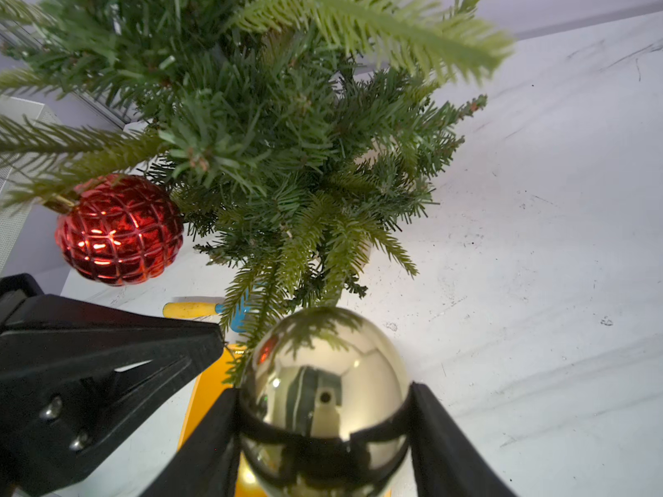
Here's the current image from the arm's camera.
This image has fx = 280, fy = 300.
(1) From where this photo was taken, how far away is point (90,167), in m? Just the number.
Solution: 0.113
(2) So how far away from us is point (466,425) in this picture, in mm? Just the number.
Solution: 317
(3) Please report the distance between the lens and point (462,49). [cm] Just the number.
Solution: 7.4
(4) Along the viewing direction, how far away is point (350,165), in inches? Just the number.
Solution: 7.8
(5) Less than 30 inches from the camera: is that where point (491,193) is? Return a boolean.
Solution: True
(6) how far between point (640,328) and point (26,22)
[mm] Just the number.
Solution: 521
